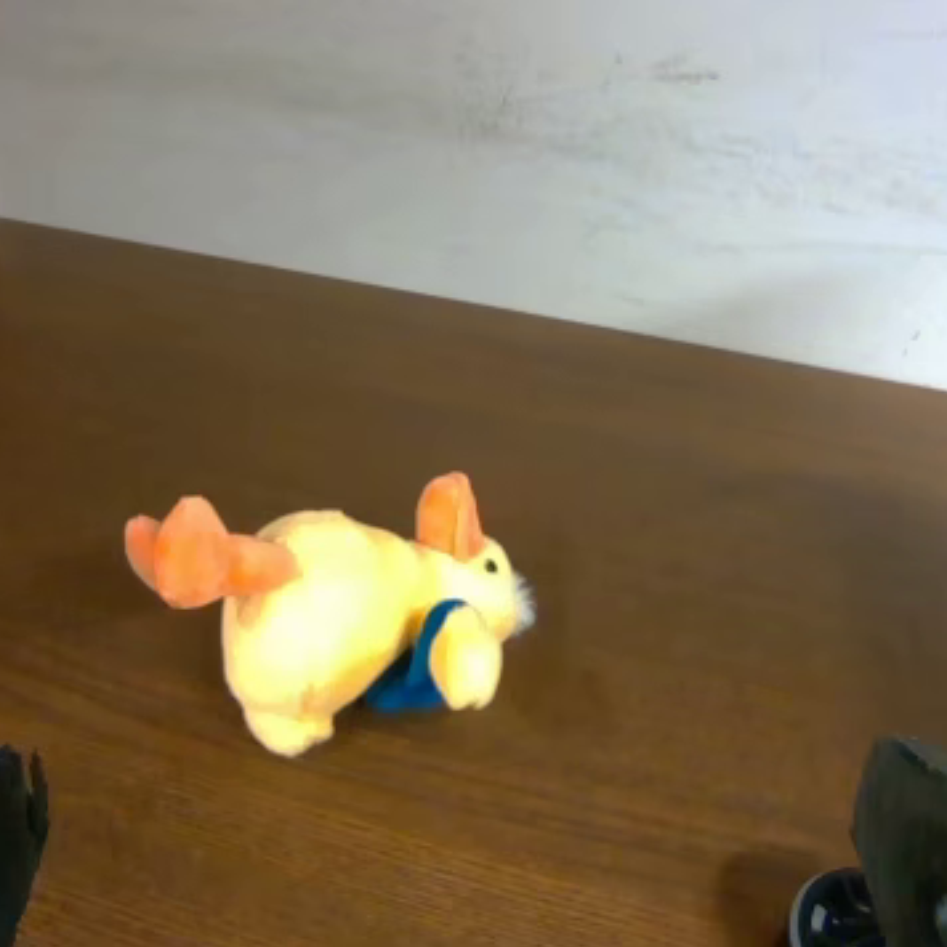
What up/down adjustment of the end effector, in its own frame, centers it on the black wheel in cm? 13.8 down
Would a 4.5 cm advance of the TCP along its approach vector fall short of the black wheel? Yes.
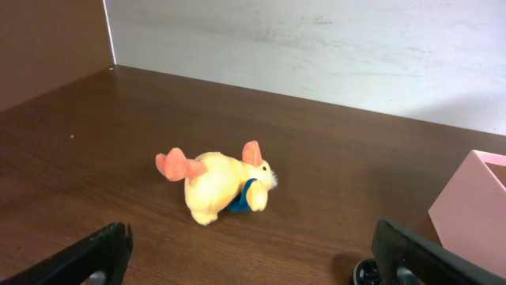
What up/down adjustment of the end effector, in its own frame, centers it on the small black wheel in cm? 14.0 down
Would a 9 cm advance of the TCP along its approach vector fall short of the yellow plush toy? Yes.
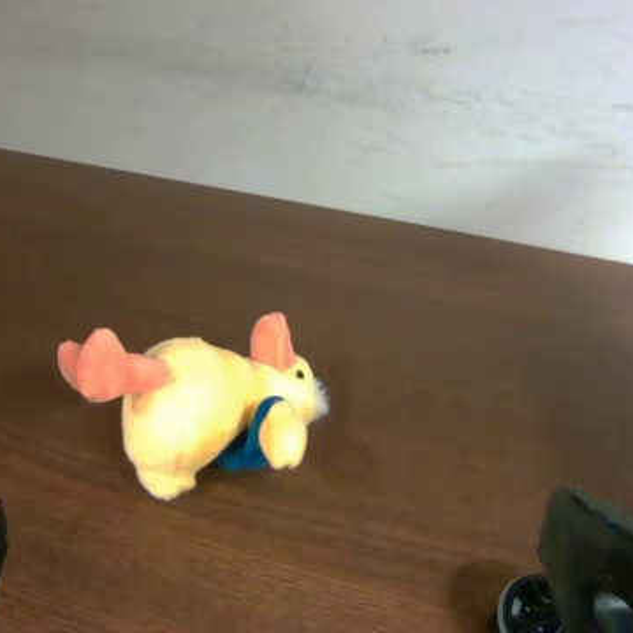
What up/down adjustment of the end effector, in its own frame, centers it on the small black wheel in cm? 14.1 down
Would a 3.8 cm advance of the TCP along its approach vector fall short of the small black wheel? Yes.
